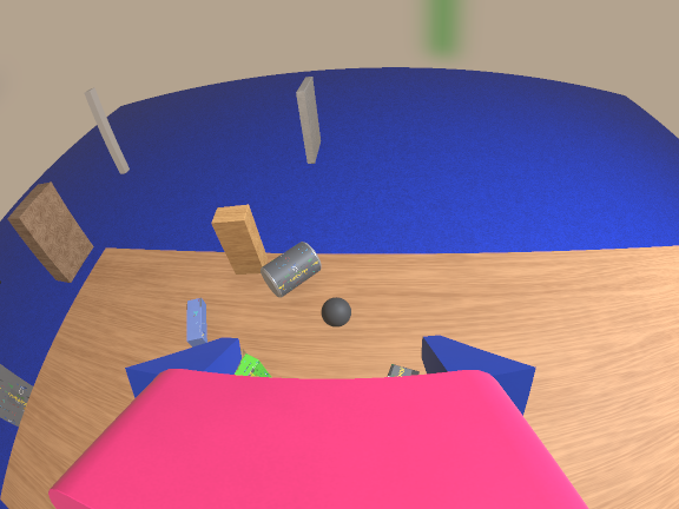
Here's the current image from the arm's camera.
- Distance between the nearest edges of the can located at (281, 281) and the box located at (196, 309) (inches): 6
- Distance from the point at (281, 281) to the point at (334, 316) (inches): 5
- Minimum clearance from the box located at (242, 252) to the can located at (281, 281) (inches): 1
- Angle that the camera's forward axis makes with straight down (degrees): 42
